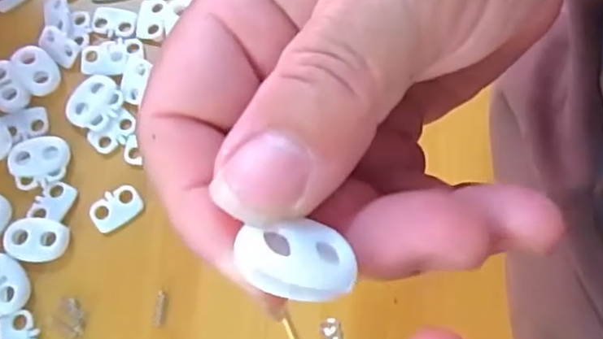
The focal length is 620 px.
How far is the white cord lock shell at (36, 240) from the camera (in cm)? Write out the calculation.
Edges: (2, 240), (70, 240)
True span: about 2.5 cm
Span in pixels = 70 - 2 = 68 px
Depth = focal length * true span / span in pixels = 620 * 2.5 / 68 = 22.8 cm
